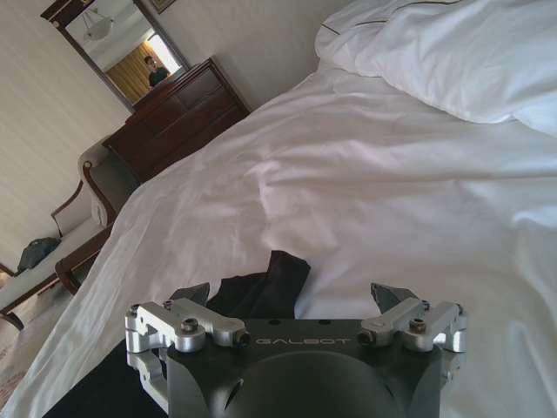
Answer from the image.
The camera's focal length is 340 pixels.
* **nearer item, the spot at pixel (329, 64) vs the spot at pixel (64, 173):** The spot at pixel (329, 64)
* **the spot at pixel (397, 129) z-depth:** 57.3 cm
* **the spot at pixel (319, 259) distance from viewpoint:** 44.3 cm
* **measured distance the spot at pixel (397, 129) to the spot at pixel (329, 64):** 71.2 cm
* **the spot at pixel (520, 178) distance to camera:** 34.9 cm
